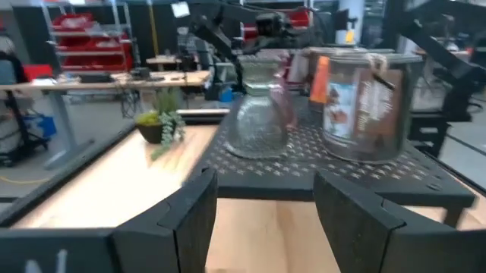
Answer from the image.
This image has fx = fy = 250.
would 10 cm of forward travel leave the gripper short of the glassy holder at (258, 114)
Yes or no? yes
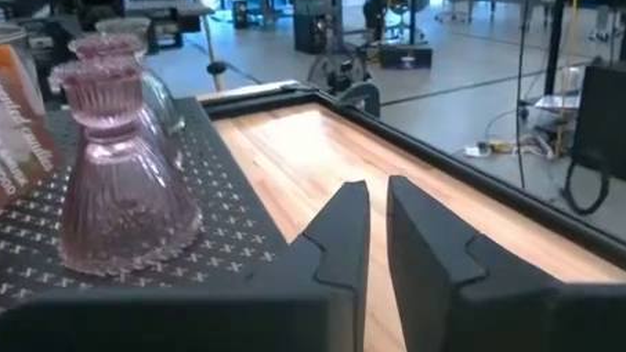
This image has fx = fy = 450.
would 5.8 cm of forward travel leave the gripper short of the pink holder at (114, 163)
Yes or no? yes
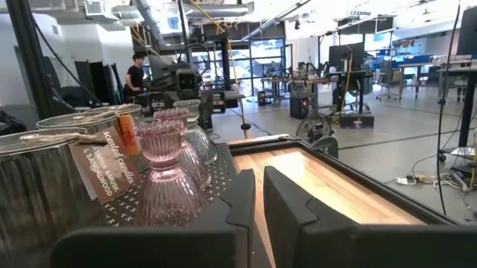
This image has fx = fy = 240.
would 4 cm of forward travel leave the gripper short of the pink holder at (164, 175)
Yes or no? yes
